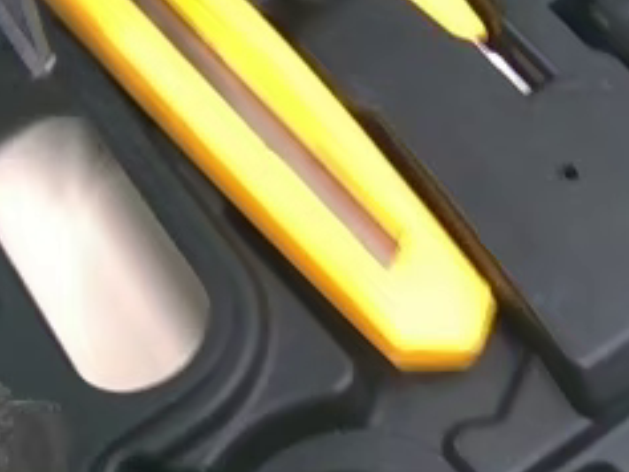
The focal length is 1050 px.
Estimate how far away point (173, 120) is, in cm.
18.3
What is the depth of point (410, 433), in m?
0.168
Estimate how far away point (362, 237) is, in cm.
17.5
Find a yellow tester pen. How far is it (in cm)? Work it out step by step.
Pixel: (386, 263)
Edges: (191, 158), (301, 62)
Size in the image = √((301 - 191)² + (158 - 62)²) = 146 px
Physical size ≈ 2.6 cm
Depth = focal length · physical size / size in the image = 1050 · 2.6 / 146 = 18.7 cm
